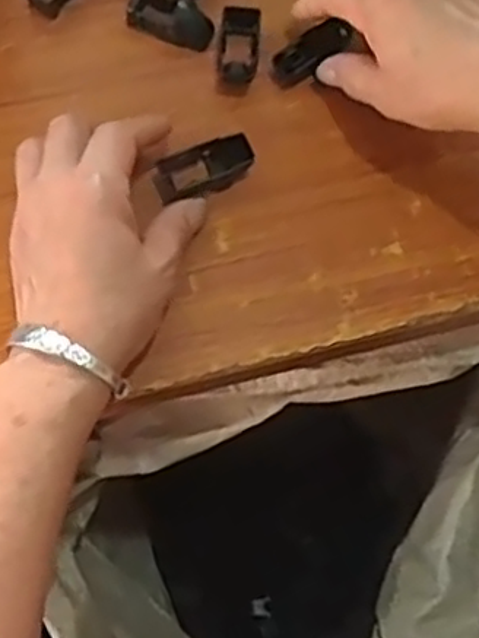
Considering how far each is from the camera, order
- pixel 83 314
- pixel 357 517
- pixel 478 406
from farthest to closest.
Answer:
pixel 357 517, pixel 478 406, pixel 83 314

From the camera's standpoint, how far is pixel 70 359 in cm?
37.2

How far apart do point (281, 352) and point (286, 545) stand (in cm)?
53.2

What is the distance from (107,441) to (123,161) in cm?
21.1

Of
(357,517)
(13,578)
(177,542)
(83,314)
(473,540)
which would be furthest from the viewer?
(357,517)

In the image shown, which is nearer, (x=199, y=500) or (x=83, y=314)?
(x=83, y=314)

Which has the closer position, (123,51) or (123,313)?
(123,313)

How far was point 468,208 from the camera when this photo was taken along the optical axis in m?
0.474

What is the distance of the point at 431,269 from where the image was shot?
46.2 centimetres

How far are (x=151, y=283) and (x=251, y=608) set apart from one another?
0.565 metres

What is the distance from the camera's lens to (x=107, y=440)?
547mm

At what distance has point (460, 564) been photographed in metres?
0.582

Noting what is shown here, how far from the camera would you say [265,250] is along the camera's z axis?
0.458 m

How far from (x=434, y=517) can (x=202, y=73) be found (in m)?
0.332

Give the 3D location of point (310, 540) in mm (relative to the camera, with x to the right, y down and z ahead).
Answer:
(74, 235, 942)

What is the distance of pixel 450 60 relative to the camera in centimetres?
39.8

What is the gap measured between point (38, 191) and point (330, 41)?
0.608ft

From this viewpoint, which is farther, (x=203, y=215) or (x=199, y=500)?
(x=199, y=500)

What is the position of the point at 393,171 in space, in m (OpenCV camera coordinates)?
(0.085, -0.082, 0.477)

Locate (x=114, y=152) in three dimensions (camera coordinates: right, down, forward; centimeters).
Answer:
(-5.9, -7.9, 40.2)

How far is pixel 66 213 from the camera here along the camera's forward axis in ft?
1.275

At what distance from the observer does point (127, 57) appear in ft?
1.619

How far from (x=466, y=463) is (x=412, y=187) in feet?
0.711
